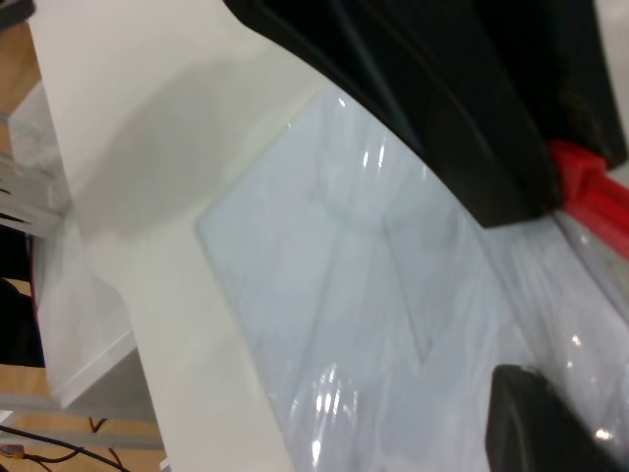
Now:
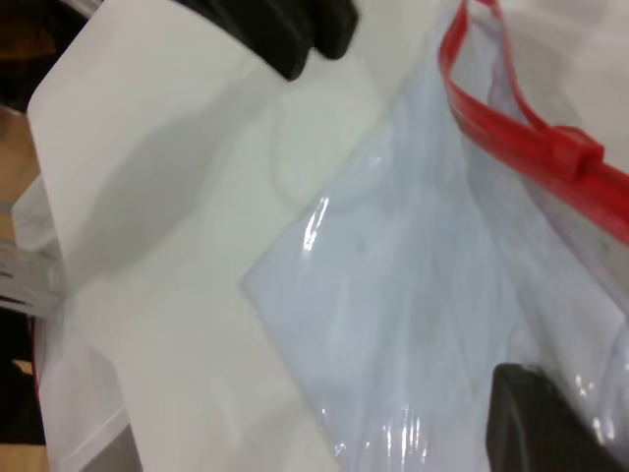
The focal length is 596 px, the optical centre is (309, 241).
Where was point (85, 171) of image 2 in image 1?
[91, 85]
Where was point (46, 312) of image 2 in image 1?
[46, 232]
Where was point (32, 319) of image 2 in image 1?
[31, 238]
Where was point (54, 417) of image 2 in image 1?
[53, 339]
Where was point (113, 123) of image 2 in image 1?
[124, 31]
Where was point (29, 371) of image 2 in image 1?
[27, 292]
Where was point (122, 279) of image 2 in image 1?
[134, 210]
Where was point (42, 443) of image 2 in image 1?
[41, 366]
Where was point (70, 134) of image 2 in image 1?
[75, 41]
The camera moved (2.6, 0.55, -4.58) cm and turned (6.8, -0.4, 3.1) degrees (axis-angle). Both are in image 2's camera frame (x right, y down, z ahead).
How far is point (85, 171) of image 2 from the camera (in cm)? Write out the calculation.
Same point in image 1: (91, 85)
Lens distortion: small
Corrected for the turn = (91, 85) rotated by (-6.8, 0.4, -3.1) degrees = (94, 170)
Parallax in x = 94 - 85 = 9 px, too small to triangulate
Depth ≈ 58.0 cm
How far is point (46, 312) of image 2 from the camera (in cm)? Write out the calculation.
Same point in image 1: (46, 232)
Lens distortion: small
Corrected for the turn = (46, 232) rotated by (-6.8, 0.4, -3.1) degrees = (51, 317)
Parallax in x = 51 - 46 = 5 px, too small to triangulate
Depth ≈ 108.0 cm
